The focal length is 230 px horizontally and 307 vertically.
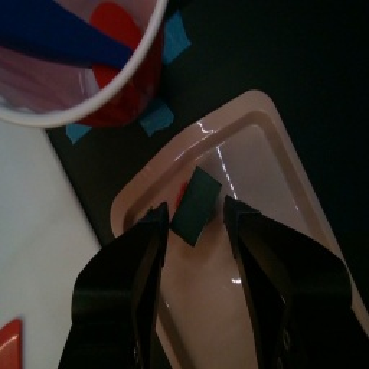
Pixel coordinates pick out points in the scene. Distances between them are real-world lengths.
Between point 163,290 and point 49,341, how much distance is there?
0.344ft

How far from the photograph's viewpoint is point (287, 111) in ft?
0.644

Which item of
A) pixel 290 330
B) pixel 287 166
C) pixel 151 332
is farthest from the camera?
pixel 287 166

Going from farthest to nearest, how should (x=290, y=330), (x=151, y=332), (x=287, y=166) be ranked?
1. (x=287, y=166)
2. (x=151, y=332)
3. (x=290, y=330)

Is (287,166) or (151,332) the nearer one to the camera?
(151,332)

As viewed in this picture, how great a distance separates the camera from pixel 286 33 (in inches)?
7.77

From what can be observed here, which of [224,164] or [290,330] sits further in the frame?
[224,164]

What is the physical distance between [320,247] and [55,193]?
20.0 centimetres

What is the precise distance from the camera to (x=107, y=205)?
196mm

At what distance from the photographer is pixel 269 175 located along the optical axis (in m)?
0.195

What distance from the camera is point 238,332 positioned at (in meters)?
0.193

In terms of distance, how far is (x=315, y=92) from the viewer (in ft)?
0.644

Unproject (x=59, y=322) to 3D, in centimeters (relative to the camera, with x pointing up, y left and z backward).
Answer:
(-8.9, 11.0, -19.4)

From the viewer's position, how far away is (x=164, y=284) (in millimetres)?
194

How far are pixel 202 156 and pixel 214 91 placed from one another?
0.144ft

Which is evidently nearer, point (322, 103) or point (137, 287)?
point (137, 287)

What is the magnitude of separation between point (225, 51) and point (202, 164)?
78mm

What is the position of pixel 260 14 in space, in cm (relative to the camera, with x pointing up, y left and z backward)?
(11.3, -6.6, -19.8)

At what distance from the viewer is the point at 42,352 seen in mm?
194

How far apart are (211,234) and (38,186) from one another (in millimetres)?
155

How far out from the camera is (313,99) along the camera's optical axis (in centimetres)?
19.6

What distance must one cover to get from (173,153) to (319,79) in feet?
0.450

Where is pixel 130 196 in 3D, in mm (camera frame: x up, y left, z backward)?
(-7, 46, -188)
